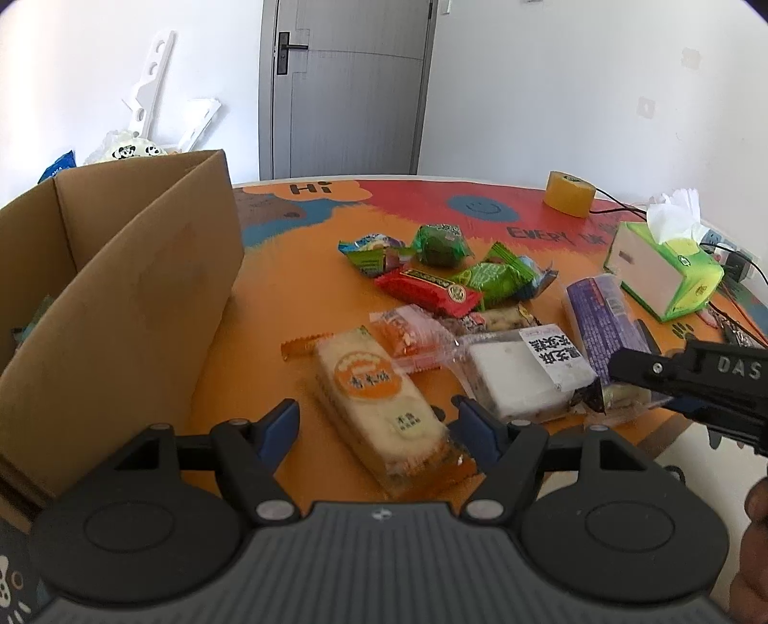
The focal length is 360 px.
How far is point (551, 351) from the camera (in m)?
0.17
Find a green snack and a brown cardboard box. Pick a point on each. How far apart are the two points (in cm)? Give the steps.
Green snack: pixel (441, 246), depth ≈ 26.1 cm
Brown cardboard box: pixel (134, 246), depth ≈ 9.8 cm
Gap in the image plane ≈ 13.2 cm
Depth gap = 26.1 − 9.8 = 16.3 cm
Distance = √(gap in the image plane² + depth gap²) = √(13.2² + 16.3²) = 21.0 cm
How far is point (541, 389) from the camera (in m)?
0.16
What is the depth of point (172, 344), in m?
0.13
